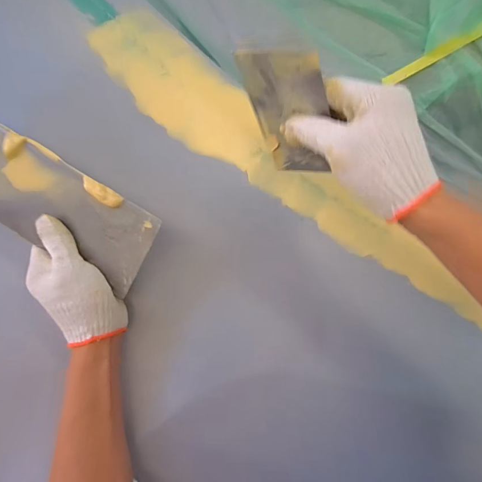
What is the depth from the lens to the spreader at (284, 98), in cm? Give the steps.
Opposite edges: (274, 50), (308, 171)
Physical size across the view ≈ 12.1 cm
Size in pixels = √((308 − 274)² + (171 − 50)²) = 126 px
Focal length ≈ 340 px
Depth = focal length × physical size / size in pixels = 340 × 12.1 / 126 = 32.7 cm
